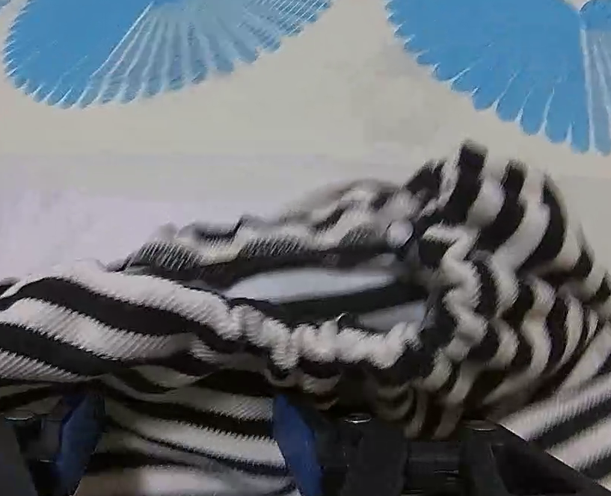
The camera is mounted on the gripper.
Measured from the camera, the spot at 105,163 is 11.5 inches away.
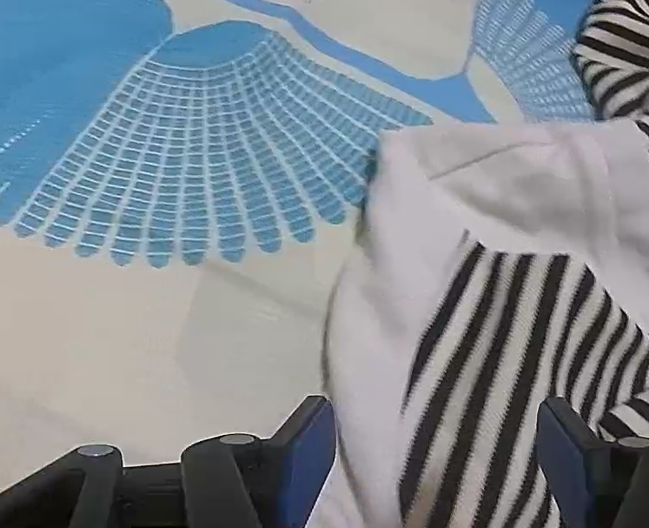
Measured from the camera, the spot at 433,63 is 13.7 inches away.
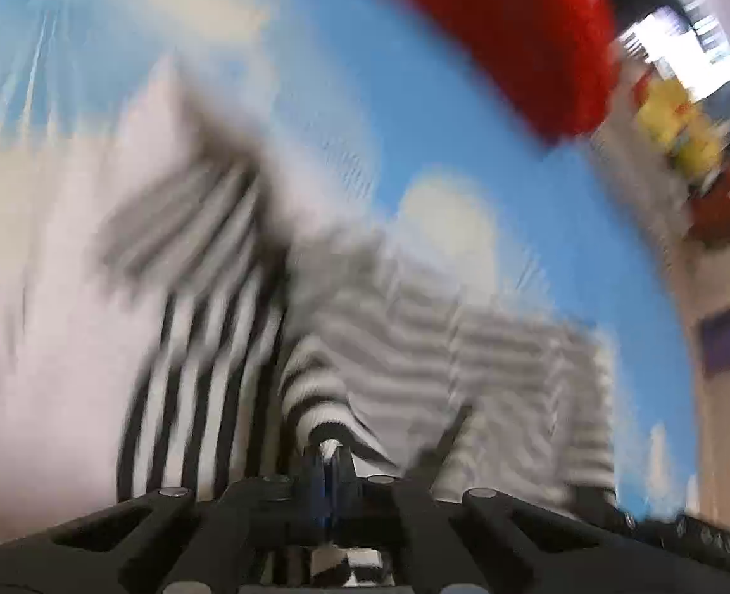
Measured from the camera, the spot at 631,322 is 27.8 inches away.
